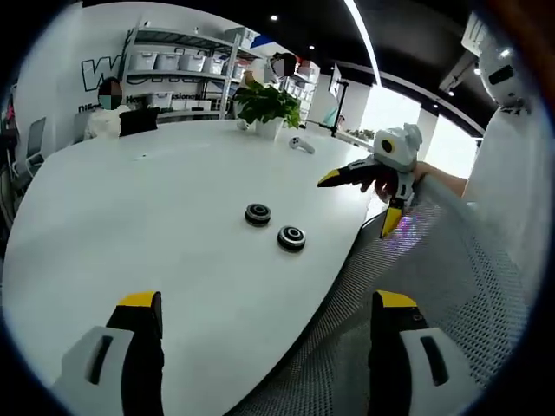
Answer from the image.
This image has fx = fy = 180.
### Tell me the distance between the spot at pixel (295, 257) and the spot at pixel (160, 275).
A. 3.7 inches B. 7.2 inches
B.

### At what distance from the camera does the spot at pixel (343, 85) appear?
A. 95.4 inches B. 67.9 inches
B.

### How much more distant than the spot at pixel (295, 257) is the spot at pixel (359, 233)?
A. 4.2 inches B. 2.1 inches
A.

### Need depth of the spot at pixel (171, 146) from the camera.
A. 83.4 inches B. 53.1 inches C. 21.5 inches D. 33.8 inches
C.

### Which sits in front relative to the camera, the spot at pixel (160, 275) or the spot at pixel (354, 88)?
A. the spot at pixel (354, 88) B. the spot at pixel (160, 275)
B.

### Along the viewing direction, how far away is the spot at pixel (357, 80)?
A. 163.4 inches B. 1239.8 inches C. 321.1 inches D. 630.9 inches
A.

